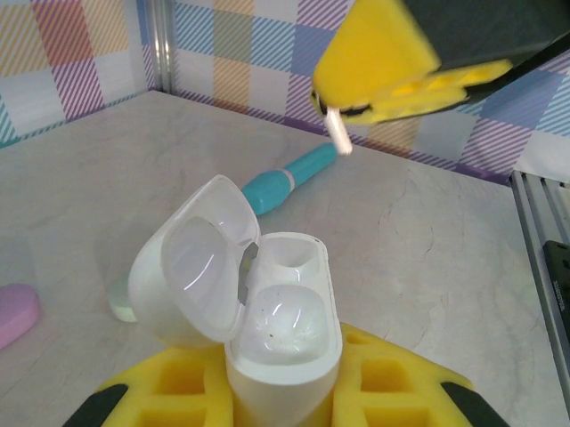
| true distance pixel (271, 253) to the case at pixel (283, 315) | 0.025 m. |
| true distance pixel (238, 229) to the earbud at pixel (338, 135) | 0.065 m. |
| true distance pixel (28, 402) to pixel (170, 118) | 0.502 m. |
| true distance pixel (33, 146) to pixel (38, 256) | 0.253 m. |
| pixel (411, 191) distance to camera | 0.516 m. |
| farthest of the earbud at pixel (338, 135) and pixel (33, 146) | Pixel (33, 146). |
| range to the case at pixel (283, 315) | 0.070 m. |
